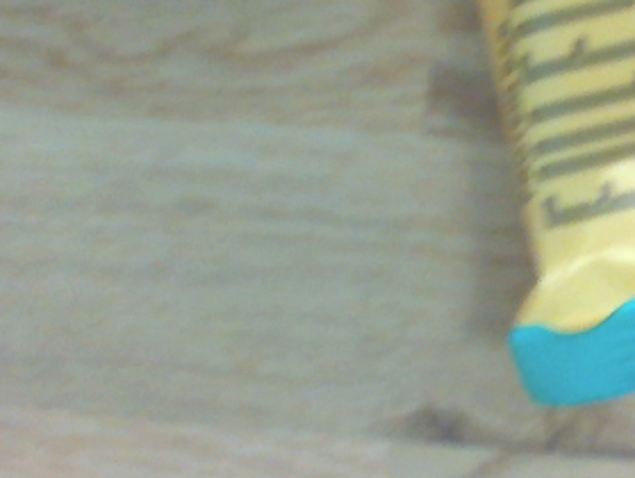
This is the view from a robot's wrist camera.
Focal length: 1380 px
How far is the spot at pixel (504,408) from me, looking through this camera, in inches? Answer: 9.1 in, roughly.
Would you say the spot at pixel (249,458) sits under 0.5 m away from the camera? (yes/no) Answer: Yes
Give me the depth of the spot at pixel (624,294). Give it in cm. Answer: About 21.2 cm.
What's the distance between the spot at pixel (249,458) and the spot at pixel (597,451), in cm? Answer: Roughly 5.8 cm.
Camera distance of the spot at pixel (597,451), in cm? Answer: Maybe 23.0 cm.
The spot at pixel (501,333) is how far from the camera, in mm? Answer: The spot at pixel (501,333) sits about 232 mm away.
